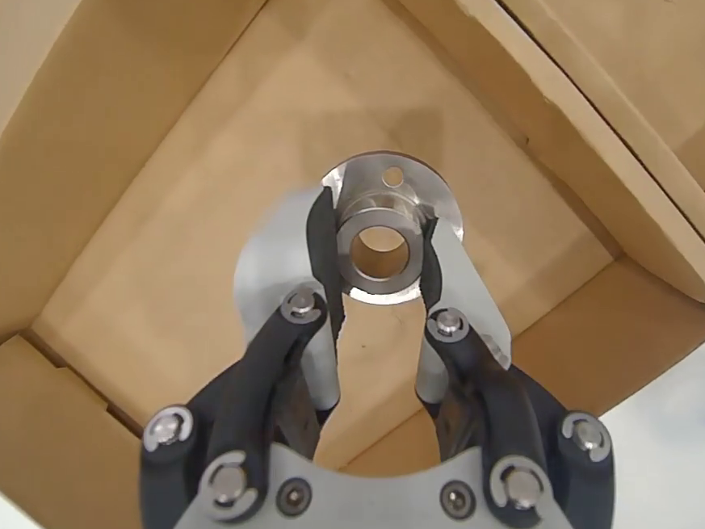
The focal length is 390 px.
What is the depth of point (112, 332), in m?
0.230
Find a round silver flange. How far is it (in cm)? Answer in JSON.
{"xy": [391, 191], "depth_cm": 13.1}
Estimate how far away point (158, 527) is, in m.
0.059
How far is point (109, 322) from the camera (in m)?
0.229
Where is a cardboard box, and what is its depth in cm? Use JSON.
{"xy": [193, 14], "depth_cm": 15.4}
